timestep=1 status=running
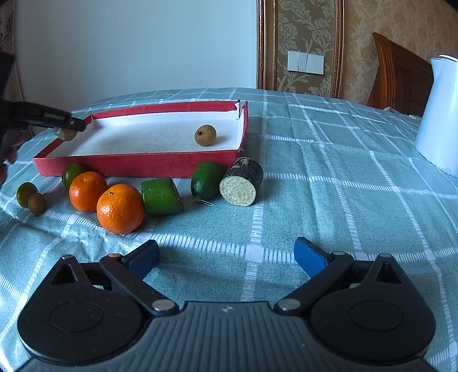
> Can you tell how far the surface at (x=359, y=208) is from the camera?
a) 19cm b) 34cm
a)
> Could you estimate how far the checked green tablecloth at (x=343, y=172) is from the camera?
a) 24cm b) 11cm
a)
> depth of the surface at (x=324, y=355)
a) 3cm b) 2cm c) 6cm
a)
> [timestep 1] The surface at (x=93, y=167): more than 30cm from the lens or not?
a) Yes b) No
b)
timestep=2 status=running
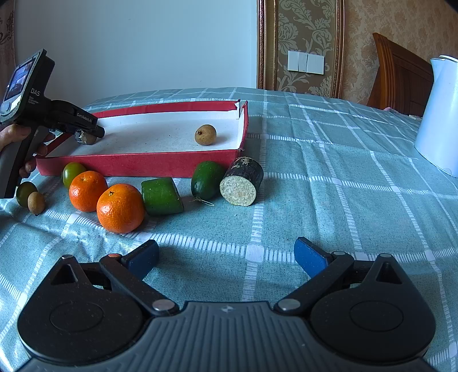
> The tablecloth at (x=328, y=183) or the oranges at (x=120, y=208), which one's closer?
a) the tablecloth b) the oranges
b)
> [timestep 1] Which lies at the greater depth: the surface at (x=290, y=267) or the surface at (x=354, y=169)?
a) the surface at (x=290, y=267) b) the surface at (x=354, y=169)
b)
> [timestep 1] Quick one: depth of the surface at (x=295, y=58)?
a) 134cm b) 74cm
b)
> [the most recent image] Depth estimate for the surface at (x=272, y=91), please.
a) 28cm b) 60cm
b)
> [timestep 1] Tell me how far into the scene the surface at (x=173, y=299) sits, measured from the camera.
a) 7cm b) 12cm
b)
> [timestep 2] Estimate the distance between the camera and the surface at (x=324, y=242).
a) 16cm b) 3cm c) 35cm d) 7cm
a)
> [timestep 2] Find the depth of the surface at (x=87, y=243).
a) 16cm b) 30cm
a)
